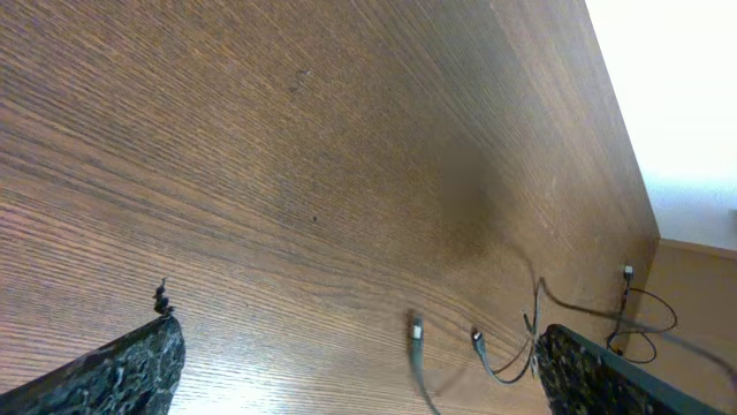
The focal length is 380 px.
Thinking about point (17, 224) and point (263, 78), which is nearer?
point (17, 224)

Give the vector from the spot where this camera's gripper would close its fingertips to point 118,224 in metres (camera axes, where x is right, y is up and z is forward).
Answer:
(-0.112, 0.027, 0.072)

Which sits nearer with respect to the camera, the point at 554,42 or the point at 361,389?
the point at 361,389

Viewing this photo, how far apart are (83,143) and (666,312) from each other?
1140 mm

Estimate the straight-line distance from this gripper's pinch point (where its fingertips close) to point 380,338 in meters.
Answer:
0.214

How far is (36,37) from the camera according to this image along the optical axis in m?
0.140

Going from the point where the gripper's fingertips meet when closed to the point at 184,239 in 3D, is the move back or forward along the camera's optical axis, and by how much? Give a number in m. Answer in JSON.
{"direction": "forward", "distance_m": 0.092}

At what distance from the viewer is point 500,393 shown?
0.464 metres

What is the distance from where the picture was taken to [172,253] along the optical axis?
18.4 centimetres

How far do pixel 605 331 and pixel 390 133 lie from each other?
729mm

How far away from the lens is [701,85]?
1.583 feet

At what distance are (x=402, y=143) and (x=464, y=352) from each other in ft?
0.785

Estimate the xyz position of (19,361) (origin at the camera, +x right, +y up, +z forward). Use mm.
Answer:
(-144, -63, 152)

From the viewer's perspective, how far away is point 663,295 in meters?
0.901

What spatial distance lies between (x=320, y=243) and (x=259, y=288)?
1.85 inches

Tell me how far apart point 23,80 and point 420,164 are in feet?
0.755

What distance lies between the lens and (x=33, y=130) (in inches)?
5.64

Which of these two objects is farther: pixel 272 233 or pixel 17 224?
pixel 272 233

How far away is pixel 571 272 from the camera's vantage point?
1.831ft

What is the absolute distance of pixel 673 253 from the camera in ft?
3.042

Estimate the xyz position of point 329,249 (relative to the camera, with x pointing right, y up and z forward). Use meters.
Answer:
(-0.026, -0.027, 0.248)

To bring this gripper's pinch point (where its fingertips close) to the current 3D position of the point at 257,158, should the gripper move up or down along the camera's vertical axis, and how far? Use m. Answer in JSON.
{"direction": "up", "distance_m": 0.061}

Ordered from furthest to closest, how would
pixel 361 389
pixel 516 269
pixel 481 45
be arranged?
pixel 516 269, pixel 481 45, pixel 361 389

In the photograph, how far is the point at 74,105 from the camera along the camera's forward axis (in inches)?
5.90

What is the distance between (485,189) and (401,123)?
0.436 ft

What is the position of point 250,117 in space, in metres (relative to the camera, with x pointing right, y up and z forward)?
(-0.063, 0.048, 0.198)

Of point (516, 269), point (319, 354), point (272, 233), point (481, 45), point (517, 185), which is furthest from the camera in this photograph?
point (516, 269)
